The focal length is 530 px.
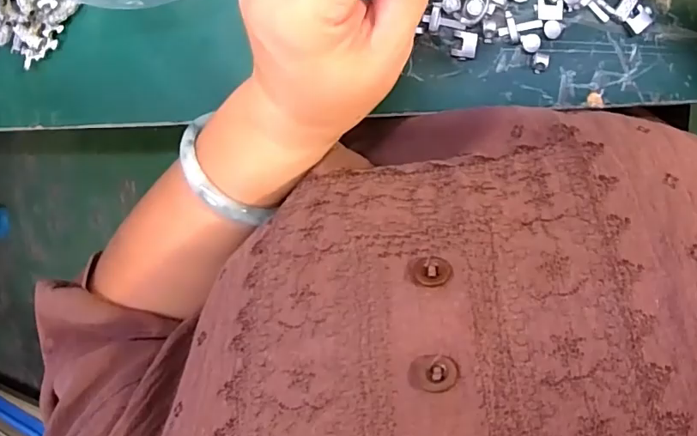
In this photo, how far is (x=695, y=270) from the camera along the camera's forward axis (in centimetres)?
15.1

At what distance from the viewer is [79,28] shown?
1.027ft

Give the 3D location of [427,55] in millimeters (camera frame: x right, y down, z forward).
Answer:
(43, -88, 275)

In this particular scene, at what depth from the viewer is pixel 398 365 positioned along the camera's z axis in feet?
0.542

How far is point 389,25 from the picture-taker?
18.2 centimetres

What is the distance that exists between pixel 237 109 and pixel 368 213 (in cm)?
7.9

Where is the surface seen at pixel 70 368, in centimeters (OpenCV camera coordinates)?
(-13.5, 8.0, 22.6)

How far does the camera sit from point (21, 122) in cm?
34.3

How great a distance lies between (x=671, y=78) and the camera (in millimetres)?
252

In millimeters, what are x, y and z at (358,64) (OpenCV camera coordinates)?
(3, -55, 183)

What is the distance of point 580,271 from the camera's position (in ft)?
0.548

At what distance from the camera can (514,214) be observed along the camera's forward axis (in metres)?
0.185

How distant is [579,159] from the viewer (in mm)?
193

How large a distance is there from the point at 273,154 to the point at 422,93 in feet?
0.341

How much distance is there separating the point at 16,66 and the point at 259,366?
1.023 feet
